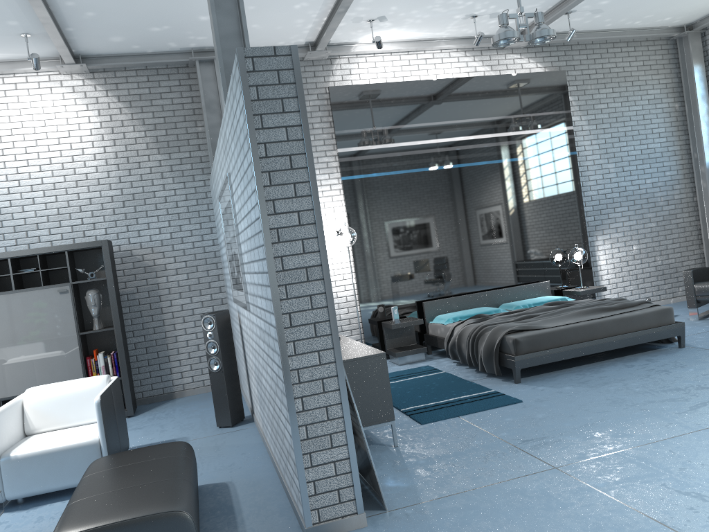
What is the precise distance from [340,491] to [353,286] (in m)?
4.26

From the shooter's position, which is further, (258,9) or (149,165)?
(149,165)

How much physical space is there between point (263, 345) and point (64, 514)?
1.42 meters

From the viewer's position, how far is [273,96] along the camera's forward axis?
309 centimetres

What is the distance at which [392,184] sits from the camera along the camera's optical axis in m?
7.84

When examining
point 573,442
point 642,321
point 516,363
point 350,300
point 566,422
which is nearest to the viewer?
point 573,442

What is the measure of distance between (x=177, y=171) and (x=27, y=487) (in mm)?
4064

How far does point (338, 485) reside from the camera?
10.3 feet

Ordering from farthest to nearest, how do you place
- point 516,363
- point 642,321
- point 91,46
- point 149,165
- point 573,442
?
point 149,165, point 91,46, point 642,321, point 516,363, point 573,442

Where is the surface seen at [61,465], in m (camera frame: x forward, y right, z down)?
(4.27, -2.03, 1.38)

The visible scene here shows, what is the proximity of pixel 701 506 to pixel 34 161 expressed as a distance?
699 centimetres

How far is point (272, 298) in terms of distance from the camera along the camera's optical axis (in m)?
3.08

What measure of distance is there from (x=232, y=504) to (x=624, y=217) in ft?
23.9

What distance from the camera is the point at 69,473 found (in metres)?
4.28

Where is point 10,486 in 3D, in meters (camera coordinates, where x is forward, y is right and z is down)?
(4.20, -2.35, 1.51)

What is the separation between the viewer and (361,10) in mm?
6656

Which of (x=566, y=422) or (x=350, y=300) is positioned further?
(x=350, y=300)

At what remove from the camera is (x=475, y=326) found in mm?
6458

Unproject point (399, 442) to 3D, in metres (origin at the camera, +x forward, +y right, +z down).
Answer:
(4.45, 0.32, 1.28)

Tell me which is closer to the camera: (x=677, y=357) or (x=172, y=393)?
(x=677, y=357)

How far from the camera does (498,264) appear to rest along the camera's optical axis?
8.21m

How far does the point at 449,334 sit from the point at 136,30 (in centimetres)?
466

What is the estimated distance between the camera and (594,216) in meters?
8.78
